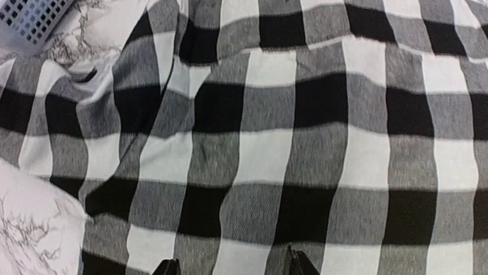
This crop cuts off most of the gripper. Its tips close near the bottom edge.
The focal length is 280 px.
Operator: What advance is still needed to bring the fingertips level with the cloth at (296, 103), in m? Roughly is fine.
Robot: about 0.12 metres
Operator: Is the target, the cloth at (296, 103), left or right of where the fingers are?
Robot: right
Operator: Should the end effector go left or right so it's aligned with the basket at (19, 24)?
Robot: left
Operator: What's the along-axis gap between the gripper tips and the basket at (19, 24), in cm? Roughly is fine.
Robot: about 22 centimetres
